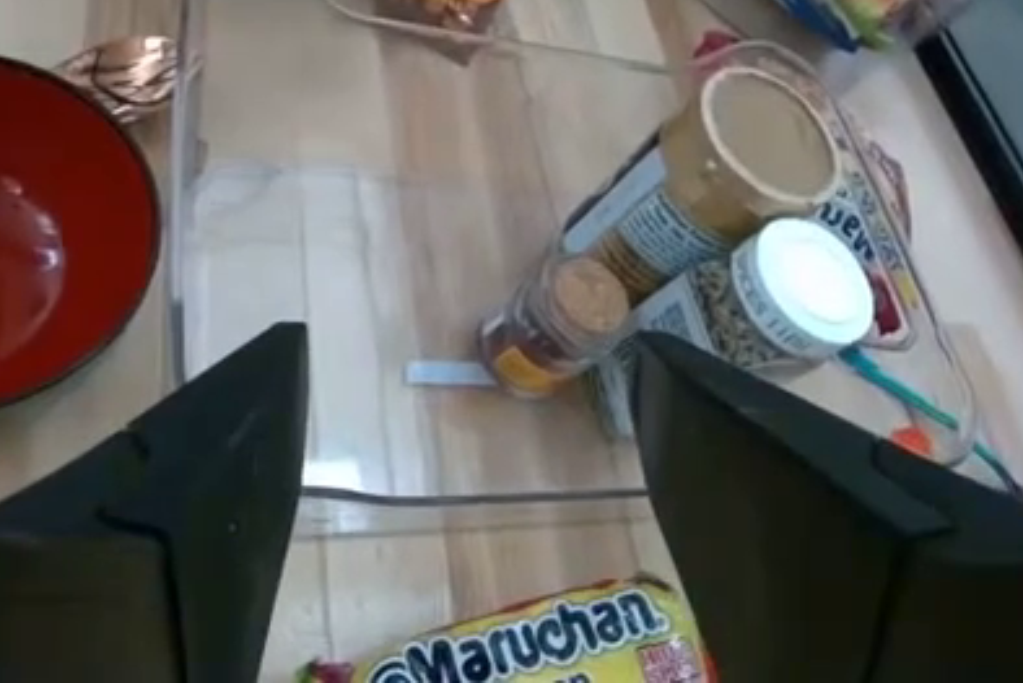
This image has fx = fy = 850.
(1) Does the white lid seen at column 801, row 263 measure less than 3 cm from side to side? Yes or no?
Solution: no
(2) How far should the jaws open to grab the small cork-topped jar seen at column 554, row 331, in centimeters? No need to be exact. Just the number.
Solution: 4
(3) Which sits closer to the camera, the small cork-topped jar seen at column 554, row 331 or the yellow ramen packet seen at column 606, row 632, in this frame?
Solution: yellow ramen packet
